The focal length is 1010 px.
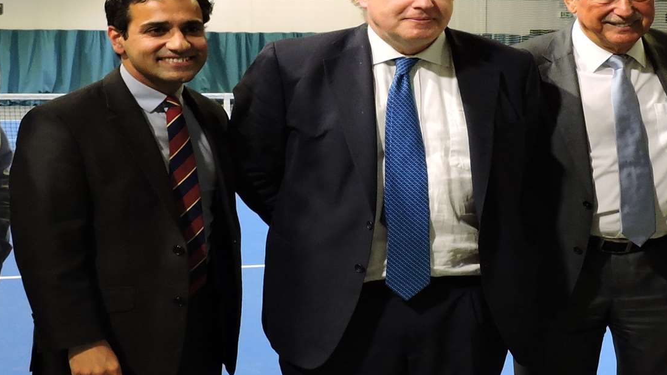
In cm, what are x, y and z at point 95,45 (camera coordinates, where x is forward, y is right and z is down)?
(1851, -432, -258)

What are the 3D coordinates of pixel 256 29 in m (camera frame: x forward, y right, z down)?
(19.40, -1.48, -3.04)

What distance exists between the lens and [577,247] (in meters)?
2.52

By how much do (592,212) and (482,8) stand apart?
396 inches

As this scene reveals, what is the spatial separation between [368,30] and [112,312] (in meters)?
0.87

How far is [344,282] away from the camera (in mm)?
2223

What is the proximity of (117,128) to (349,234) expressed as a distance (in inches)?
22.2

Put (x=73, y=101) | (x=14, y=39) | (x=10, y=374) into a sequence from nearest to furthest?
1. (x=73, y=101)
2. (x=10, y=374)
3. (x=14, y=39)

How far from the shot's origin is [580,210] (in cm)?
253

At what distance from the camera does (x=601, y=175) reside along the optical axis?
257 cm

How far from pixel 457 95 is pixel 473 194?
0.80 feet

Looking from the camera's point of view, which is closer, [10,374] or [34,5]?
[10,374]

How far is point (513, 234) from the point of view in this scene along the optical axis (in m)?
2.25

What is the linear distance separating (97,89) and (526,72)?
3.31 feet

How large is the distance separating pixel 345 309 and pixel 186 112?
0.63m

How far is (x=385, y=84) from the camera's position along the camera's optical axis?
2.31m

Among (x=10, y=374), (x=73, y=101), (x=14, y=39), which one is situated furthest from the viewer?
(x=14, y=39)

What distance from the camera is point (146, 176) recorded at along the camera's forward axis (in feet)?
7.39

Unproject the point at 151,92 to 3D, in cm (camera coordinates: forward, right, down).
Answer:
(237, -42, -22)

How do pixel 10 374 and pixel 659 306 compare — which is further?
pixel 10 374

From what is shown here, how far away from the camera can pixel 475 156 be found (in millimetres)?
2215

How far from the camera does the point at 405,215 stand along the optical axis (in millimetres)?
2215
